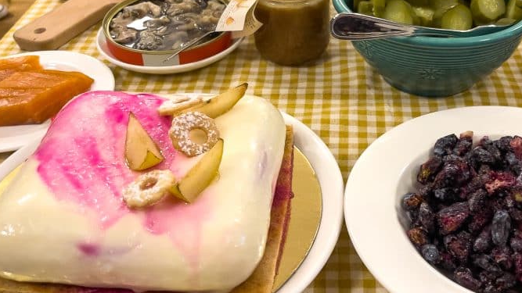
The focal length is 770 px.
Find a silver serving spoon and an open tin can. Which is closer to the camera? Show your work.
Silver serving spoon: pixel (394, 29), depth ≈ 79.0 cm
Open tin can: pixel (167, 28), depth ≈ 95.2 cm
Comparison: 79.0 < 95.2
Closer to the camera: silver serving spoon
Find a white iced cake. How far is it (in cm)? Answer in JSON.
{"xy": [121, 236], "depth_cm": 59.1}
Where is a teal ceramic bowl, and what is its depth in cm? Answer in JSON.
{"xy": [441, 52], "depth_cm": 79.7}
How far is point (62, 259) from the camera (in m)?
0.594
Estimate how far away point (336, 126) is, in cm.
84.9
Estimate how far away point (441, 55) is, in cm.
80.0
